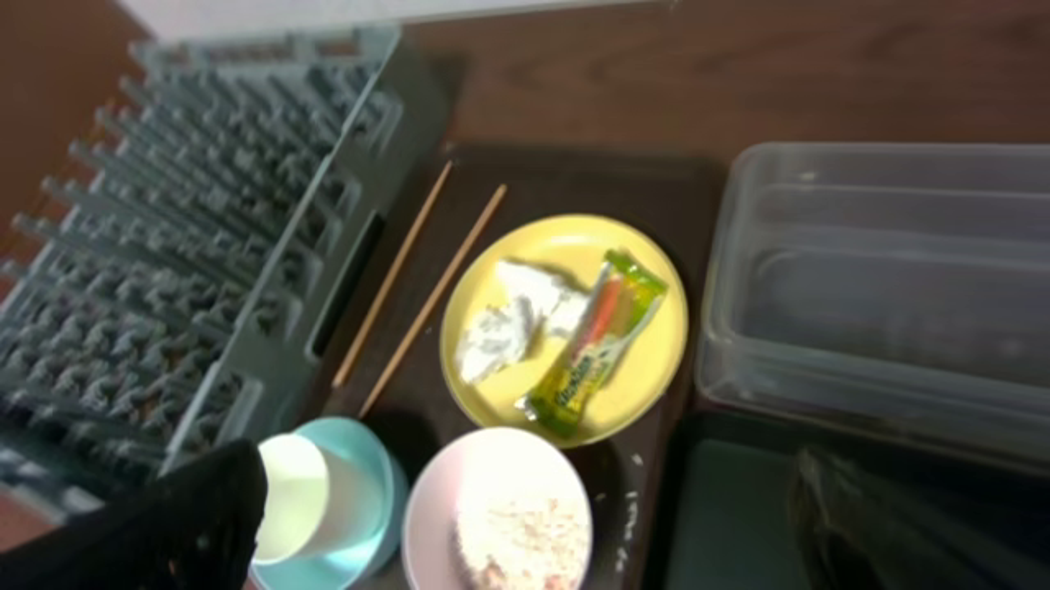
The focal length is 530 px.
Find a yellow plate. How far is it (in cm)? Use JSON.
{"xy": [563, 243], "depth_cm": 44.1}
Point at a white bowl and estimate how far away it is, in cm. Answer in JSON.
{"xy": [497, 461], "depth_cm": 34.9}
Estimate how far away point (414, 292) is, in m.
0.48
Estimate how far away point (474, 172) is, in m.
0.52
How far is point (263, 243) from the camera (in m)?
0.56
